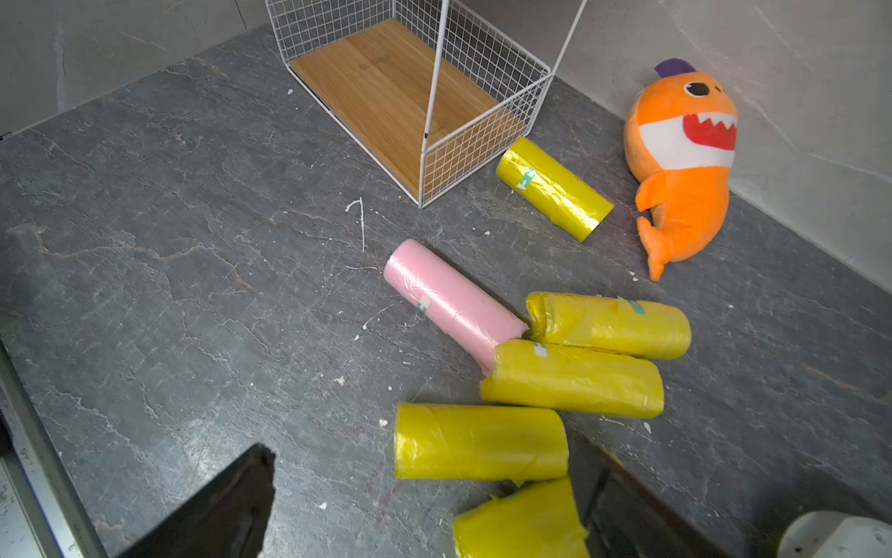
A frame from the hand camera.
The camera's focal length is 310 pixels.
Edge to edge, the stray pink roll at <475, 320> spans 49 millimeters.
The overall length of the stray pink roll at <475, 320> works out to 123 millimeters.
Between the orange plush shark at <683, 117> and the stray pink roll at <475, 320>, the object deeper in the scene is the orange plush shark.
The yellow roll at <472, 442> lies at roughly 233 millimeters from the camera.
